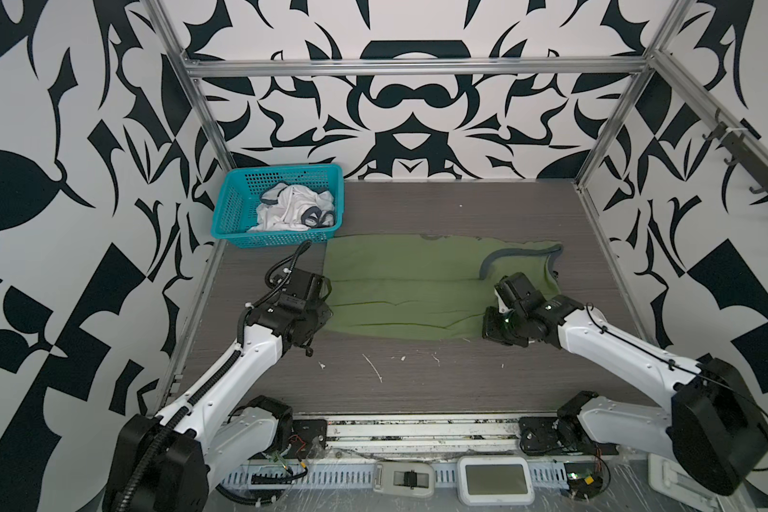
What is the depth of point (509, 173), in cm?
125.9
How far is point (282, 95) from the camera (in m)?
1.03
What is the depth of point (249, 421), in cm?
59.5
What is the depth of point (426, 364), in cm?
86.0
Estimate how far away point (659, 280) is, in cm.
92.3
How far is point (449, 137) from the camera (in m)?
1.15
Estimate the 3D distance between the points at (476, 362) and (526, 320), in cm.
26.8
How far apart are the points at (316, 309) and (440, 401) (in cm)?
34.2
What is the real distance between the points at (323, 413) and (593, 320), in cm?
57.8
